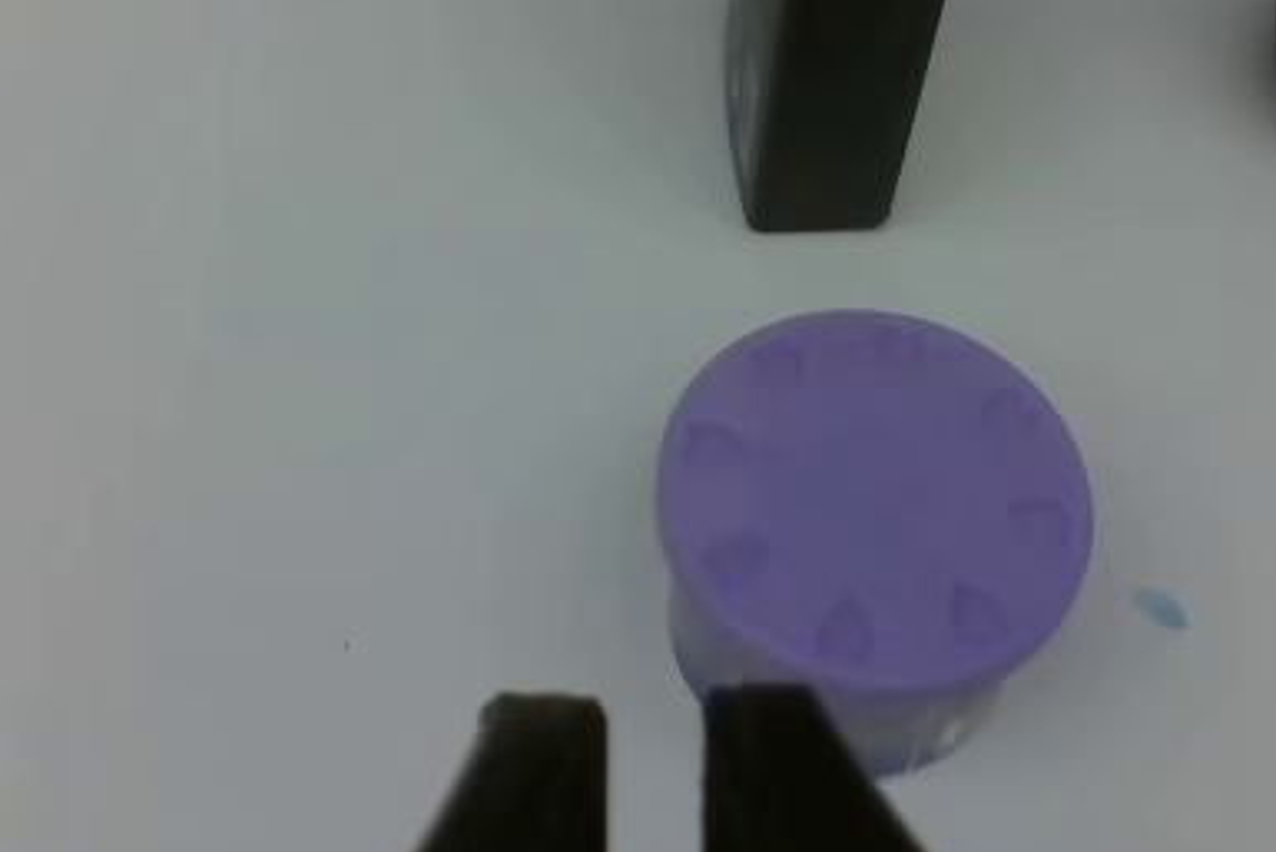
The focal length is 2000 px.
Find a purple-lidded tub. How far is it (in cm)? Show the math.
Pixel: (873, 502)
Endpoints: (664, 441), (1061, 618)
Size in the image = sqrt((1061 - 664)^2 + (618 - 441)^2) = 435 px
Physical size: about 7.4 cm
Depth = focal length * physical size / size in the image = 2000 * 7.4 / 435 = 34.0 cm
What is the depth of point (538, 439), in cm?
41.7
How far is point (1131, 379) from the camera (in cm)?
43.0
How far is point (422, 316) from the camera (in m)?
0.43
